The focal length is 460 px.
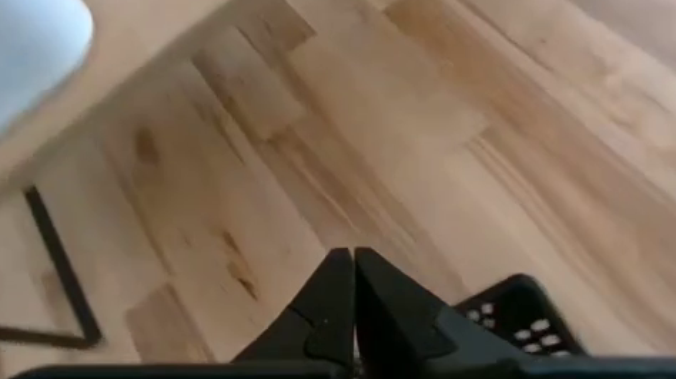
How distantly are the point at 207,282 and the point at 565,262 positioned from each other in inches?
8.27

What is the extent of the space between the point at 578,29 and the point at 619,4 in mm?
31

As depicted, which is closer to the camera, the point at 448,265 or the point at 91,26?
the point at 91,26

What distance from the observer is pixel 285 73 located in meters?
0.342

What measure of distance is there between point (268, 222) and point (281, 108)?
0.280ft

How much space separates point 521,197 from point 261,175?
0.535 ft

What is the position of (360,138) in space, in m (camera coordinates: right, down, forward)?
(0.014, -0.034, 0.309)

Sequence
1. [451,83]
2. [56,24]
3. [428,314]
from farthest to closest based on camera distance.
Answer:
[451,83]
[56,24]
[428,314]

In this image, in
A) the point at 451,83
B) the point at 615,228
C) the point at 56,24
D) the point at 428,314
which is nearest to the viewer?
the point at 428,314

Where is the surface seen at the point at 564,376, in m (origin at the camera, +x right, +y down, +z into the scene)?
(0.017, 0.014, 0.036)

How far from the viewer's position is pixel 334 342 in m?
0.063

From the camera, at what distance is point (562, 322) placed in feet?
0.808

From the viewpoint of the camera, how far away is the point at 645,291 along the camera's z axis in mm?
245

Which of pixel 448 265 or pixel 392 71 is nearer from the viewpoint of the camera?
pixel 448 265

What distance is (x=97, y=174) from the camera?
34.2cm

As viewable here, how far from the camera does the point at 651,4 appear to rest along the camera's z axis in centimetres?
30.3

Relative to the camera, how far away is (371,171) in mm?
299

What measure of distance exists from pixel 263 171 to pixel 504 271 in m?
0.163

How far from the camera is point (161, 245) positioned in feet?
1.015

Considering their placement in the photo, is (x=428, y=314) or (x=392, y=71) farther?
(x=392, y=71)

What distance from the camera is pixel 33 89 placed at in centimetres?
16.8

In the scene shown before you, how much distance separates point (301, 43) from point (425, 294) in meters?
0.301

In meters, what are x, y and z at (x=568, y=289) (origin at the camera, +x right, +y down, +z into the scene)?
(0.121, 0.053, 0.252)
